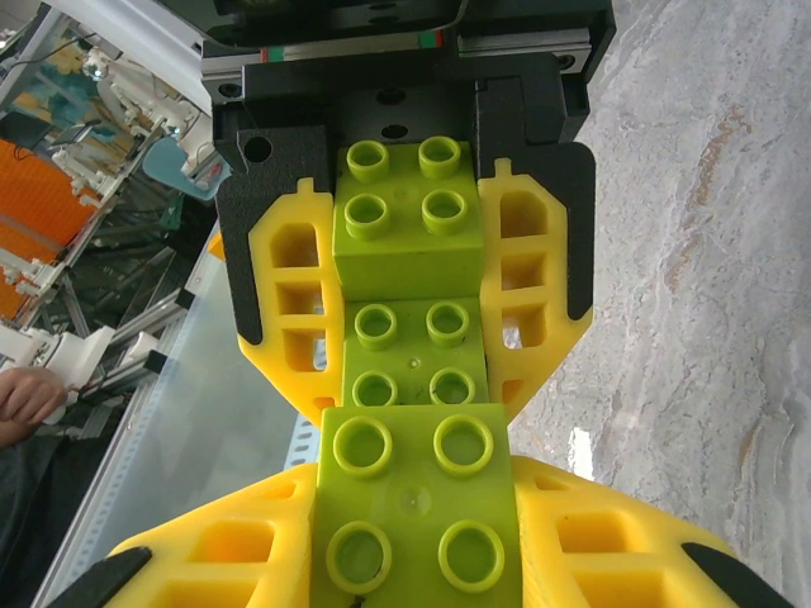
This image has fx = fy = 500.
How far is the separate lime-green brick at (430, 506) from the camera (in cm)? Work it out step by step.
Physical size ≈ 3.0 cm
Endpoints: (316, 506), (515, 506)
Size in the image = 515 − 316 = 199 px
Distance = focal length × physical size ÷ size in the image = 500 × 3.0 ÷ 199 = 7.5 cm
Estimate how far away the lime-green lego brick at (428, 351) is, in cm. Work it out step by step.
Physical size ≈ 3.0 cm
Endpoints: (344, 355), (484, 349)
Size in the image = √((484 − 344)² + (355 − 349)²) = 140 px
Distance = focal length × physical size ÷ size in the image = 500 × 3.0 ÷ 140 = 10.7 cm
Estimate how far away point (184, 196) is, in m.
3.301
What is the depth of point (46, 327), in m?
3.184
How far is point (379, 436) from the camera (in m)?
0.082
